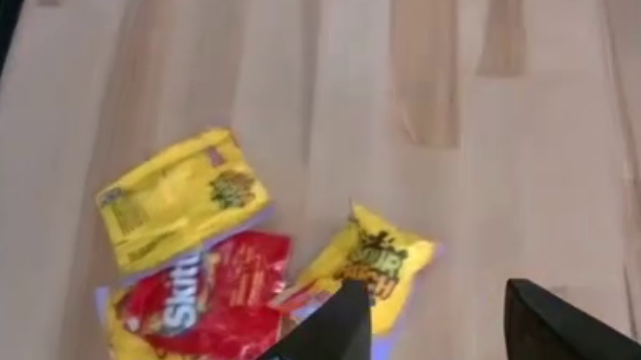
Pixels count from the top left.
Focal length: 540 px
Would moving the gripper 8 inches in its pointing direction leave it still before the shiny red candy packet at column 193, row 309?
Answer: No
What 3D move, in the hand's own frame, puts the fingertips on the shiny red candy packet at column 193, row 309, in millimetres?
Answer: Left: 106 millimetres, then down: 72 millimetres, then forward: 122 millimetres
